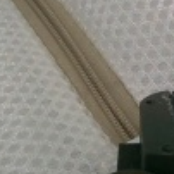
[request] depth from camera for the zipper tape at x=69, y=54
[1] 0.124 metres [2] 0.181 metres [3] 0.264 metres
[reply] 1
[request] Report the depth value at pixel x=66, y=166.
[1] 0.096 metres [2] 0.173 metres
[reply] 1
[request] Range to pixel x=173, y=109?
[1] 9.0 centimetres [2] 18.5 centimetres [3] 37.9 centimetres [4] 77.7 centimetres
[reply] 1
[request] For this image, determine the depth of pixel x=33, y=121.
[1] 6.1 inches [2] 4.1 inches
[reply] 2
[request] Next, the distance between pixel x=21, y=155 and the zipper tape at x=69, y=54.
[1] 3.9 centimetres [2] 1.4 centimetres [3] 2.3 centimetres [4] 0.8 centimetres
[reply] 1
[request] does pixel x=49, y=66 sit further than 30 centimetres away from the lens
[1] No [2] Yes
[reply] 1
